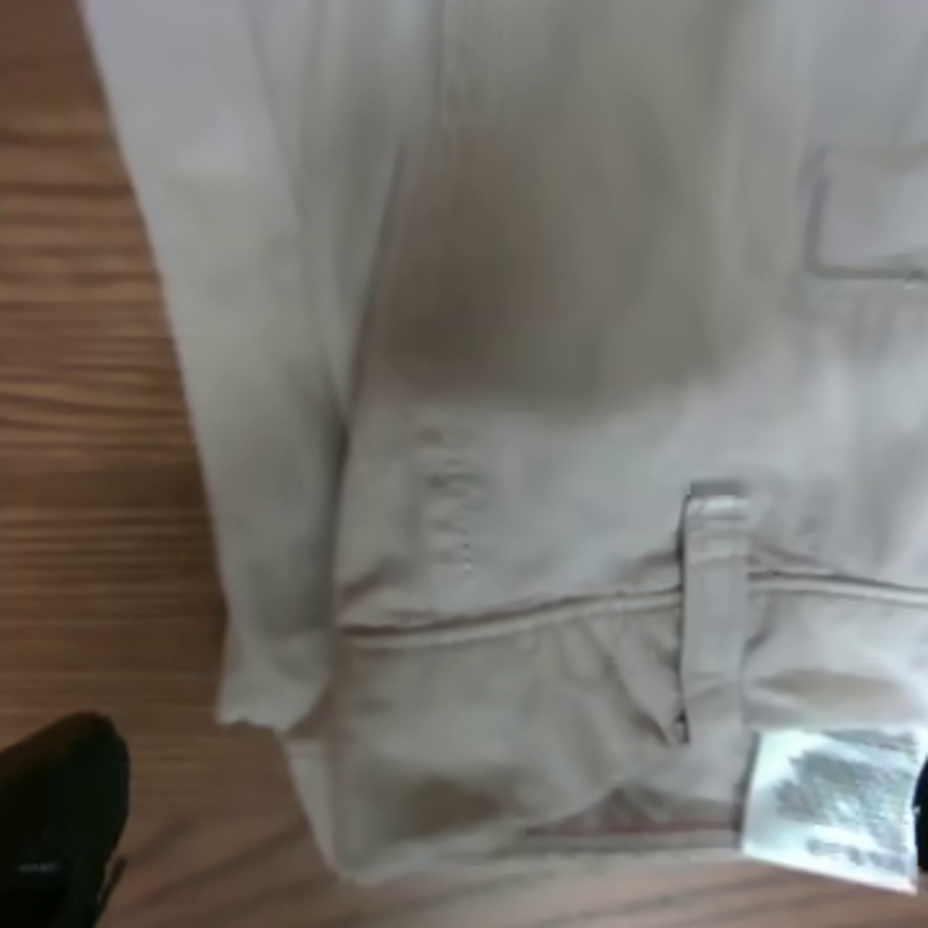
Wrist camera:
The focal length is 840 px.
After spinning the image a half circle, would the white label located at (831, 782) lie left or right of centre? Left.
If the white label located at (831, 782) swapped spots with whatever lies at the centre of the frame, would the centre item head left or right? Right.
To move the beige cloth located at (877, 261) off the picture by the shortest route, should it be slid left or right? Right.
